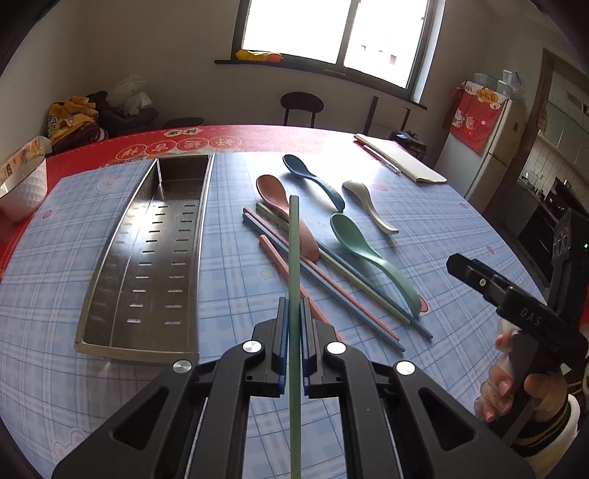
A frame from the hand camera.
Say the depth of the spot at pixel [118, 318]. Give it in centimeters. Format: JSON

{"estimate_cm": 14.7}

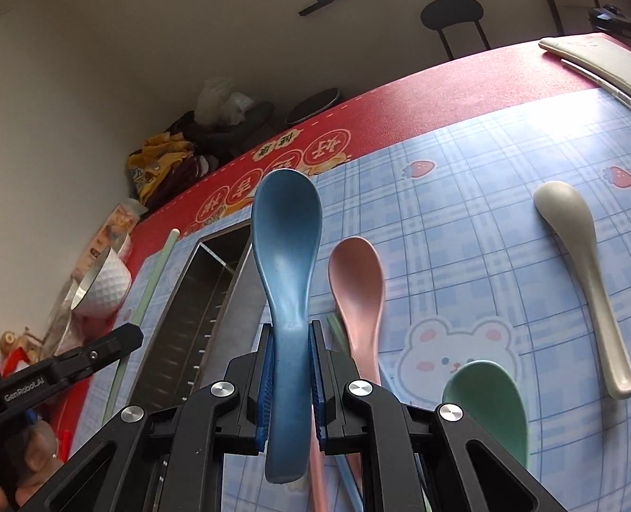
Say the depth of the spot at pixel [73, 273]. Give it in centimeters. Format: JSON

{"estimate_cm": 60.1}

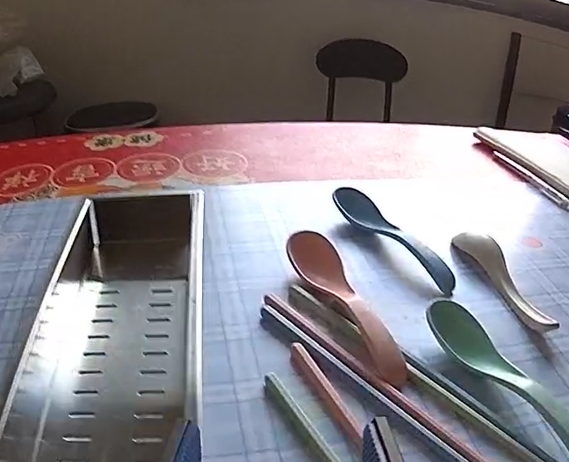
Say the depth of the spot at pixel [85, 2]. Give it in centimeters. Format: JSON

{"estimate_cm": 115.7}

